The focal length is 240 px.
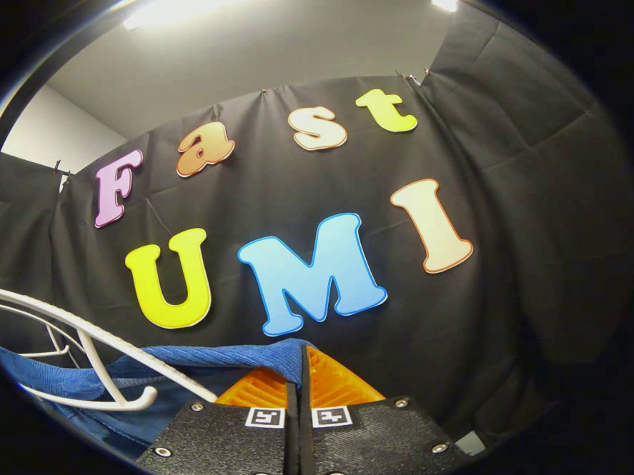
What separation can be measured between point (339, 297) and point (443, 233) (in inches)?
13.83

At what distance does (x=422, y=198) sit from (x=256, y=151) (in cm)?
53.2

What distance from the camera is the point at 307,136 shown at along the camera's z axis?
68.1 cm

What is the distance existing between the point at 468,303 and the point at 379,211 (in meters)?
0.400

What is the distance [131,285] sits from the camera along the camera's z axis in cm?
53.6

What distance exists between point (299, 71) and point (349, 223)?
5.526 ft

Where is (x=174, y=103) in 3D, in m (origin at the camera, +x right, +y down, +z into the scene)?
(-1.174, -1.316, 1.334)

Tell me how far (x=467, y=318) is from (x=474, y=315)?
0.084 feet

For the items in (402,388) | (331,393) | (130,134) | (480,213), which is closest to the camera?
(331,393)

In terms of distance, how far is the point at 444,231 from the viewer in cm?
57.5

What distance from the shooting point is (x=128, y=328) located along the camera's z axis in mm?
491

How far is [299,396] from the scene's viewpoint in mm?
82

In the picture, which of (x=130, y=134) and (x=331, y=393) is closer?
(x=331, y=393)

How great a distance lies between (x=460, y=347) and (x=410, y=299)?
249 mm

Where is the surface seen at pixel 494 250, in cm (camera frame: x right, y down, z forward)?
(53.9, 4.1, 53.3)

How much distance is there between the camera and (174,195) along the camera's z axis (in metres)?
0.625

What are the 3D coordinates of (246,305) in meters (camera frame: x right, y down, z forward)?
(-0.178, 0.199, 0.546)

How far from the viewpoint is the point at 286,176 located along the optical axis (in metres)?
0.642

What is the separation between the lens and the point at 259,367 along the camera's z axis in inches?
4.01

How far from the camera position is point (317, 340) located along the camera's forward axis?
52.3cm

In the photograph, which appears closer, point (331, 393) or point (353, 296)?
point (331, 393)

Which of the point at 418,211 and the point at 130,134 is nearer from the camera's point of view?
the point at 418,211

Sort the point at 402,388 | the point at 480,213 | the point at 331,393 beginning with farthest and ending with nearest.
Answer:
the point at 480,213 → the point at 402,388 → the point at 331,393
